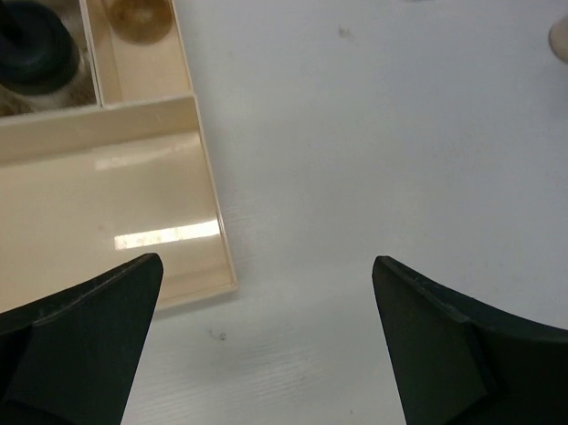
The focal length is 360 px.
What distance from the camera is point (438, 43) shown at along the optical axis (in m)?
0.425

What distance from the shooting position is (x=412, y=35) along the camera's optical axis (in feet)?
1.382

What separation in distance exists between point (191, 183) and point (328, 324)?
0.630 feet

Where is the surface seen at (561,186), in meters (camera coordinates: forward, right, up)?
(0.413, 0.321, 0.030)

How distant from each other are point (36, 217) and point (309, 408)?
30.9cm

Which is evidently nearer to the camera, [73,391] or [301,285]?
[73,391]

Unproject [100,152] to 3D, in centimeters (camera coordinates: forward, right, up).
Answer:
(34.0, -17.6, 5.7)

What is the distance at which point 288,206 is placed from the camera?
0.362 m

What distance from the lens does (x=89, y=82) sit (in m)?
0.287

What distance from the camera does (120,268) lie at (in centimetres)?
12.4

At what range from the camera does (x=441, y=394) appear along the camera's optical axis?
0.084 m

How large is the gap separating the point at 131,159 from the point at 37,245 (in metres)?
0.115

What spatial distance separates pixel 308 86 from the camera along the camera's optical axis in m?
0.389

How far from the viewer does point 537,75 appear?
0.437 metres

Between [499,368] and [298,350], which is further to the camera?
[298,350]

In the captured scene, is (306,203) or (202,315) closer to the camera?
(202,315)

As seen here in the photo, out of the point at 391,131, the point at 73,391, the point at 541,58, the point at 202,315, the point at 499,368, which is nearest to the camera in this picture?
the point at 499,368

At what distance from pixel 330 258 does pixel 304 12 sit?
10.94 inches

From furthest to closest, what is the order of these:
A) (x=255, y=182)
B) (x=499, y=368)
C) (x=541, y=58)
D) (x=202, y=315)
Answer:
(x=541, y=58) → (x=255, y=182) → (x=202, y=315) → (x=499, y=368)

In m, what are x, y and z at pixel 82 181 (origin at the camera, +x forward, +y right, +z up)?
(0.334, -0.191, 0.030)

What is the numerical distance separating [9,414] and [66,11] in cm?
34.5

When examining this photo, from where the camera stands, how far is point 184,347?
1.060 ft

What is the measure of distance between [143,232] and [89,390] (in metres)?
0.254
